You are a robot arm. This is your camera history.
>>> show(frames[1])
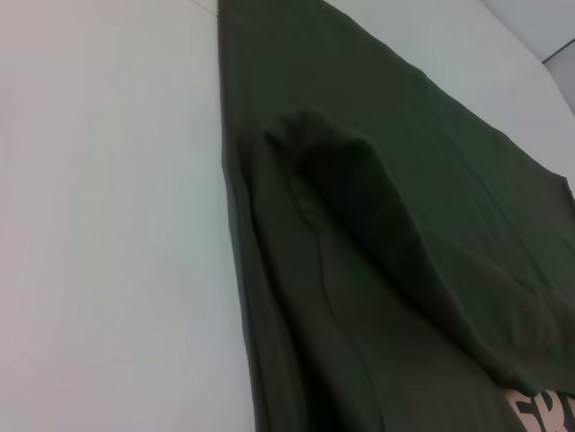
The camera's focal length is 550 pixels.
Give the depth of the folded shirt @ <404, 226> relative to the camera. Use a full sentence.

The folded shirt @ <404, 226> lies at roughly 0.284 m from the camera.

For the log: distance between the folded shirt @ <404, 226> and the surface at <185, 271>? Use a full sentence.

The real-world distance between the folded shirt @ <404, 226> and the surface at <185, 271> is approximately 0.130 m.

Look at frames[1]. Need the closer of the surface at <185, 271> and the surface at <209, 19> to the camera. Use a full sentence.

Of the surface at <185, 271> and the surface at <209, 19>, the shallower in depth is the surface at <185, 271>.

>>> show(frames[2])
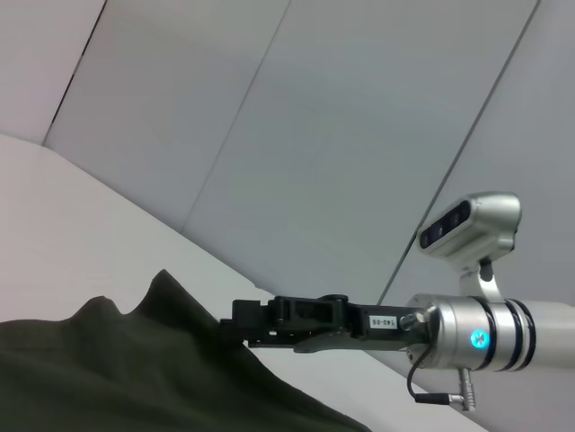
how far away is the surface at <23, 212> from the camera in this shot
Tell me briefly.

The depth of the surface at <23, 212> is 0.691 m.

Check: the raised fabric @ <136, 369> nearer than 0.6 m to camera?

Yes.

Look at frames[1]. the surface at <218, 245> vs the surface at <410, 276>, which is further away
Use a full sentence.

Comparing the surface at <410, 276> and the surface at <218, 245>, the more distant object is the surface at <410, 276>.

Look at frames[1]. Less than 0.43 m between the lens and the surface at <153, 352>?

Yes.

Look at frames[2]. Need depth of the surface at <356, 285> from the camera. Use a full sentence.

The distance from the camera to the surface at <356, 285> is 0.864 m.

